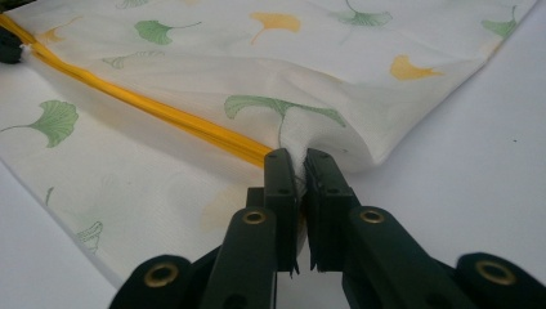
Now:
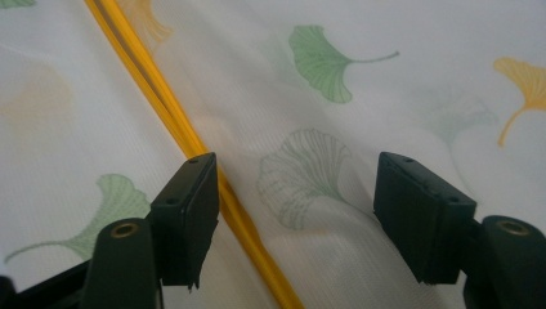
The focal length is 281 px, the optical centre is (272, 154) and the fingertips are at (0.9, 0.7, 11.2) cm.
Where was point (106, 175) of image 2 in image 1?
[46, 105]
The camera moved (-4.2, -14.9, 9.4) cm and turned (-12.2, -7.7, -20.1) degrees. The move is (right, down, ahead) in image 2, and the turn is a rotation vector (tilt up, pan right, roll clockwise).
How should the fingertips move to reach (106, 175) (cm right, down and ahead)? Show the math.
Match in image 1: (46, 105)
Lens distortion: small
Without the rotation = (46, 105) rotated by (12.2, 7.7, 20.1) degrees = (125, -22)
Disparity in y = -22 − 175 = -197 px
Pixels from centre = -22 − 154 = -176 px
Depth = (focal length × move down − pixels from centre × move ahead) / disparity = (281 × (-14.9) − (-176) × 9.4) / (-197) = (-4186.9 − (-1654.4)) / (-197) = -2532.5 / (-197) = 12.9 cm
Right of the camera = (x − centre x) × depth / focal length = (106 − 272) × 12.9 / 281 = -7.6 cm
Down from the camera = (y − centre y) × depth / focal length = (175 − 154) × 12.9 / 281 = 1.0 cm
Offset = (right, down, depth) − fingertips = (-7.6, 1.0, 12.9) − (0.9, 0.7, 11.2) = (-8.5, 0.3, 1.7) cm
Between the fingers? no
